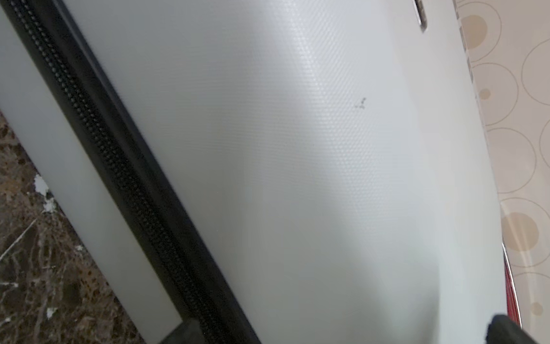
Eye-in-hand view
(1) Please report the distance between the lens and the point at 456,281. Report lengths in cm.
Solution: 12.2 cm
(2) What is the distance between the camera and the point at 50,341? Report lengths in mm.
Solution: 218 mm
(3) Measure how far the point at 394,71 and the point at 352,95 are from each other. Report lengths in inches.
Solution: 1.0 in
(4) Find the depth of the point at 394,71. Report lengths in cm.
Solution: 9.8 cm
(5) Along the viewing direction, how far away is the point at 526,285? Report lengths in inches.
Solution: 18.0 in
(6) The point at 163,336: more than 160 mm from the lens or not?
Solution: yes
